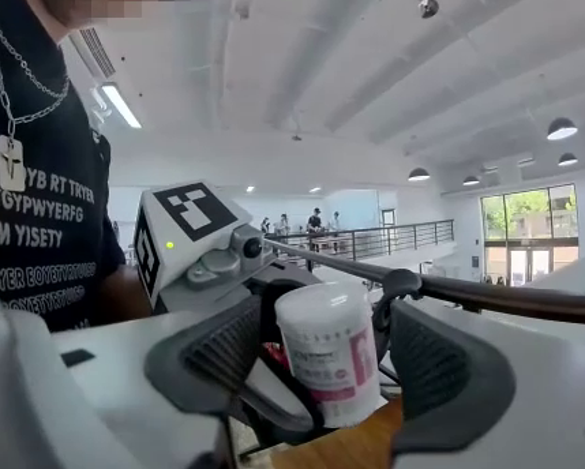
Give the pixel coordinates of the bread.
Not in this picture

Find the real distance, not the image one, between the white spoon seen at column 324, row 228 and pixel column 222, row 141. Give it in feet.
Not in the image

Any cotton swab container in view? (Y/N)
Y

